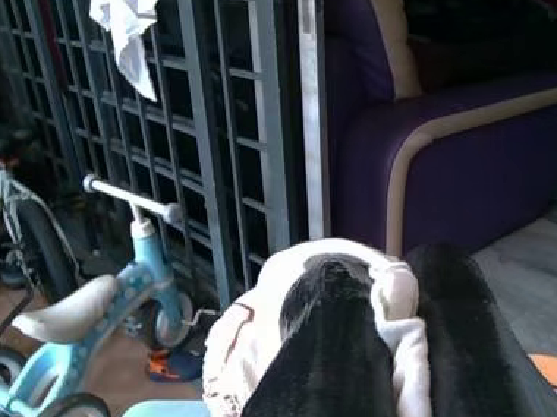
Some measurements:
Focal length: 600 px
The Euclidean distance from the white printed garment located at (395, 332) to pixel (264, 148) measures 1.070 m.
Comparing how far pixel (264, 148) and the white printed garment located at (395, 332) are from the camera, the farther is pixel (264, 148).
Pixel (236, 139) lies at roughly 1.183 m from the camera.
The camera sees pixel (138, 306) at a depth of 1.295 m.
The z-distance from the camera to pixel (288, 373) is 0.064 m.
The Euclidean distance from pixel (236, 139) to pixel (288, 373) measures 1.132 m.
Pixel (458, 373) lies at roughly 0.061 m from the camera.
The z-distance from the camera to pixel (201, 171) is 1.303 m.
